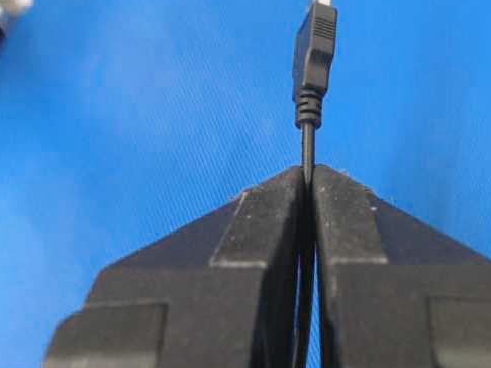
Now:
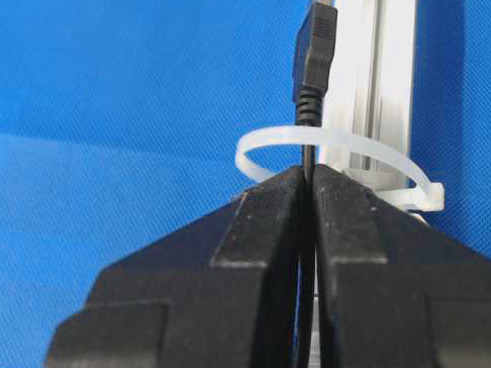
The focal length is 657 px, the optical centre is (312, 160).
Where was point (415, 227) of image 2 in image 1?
on the gripper
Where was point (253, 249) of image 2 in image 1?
on the gripper
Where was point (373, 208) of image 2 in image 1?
on the gripper
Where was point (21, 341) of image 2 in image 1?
out of view
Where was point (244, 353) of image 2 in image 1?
on the gripper
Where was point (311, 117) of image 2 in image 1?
moved
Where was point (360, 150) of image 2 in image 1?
out of view
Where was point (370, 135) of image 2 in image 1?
out of view
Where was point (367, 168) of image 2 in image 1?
out of view
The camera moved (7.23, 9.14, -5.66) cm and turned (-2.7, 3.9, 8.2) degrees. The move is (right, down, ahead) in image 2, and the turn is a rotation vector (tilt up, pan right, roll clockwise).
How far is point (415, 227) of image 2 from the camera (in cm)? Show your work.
Match in image 1: it moves with the camera, so can't triangulate
Estimated depth ≈ 10.0 cm
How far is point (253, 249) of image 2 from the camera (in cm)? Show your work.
Match in image 1: it moves with the camera, so can't triangulate
Estimated depth ≈ 9.0 cm
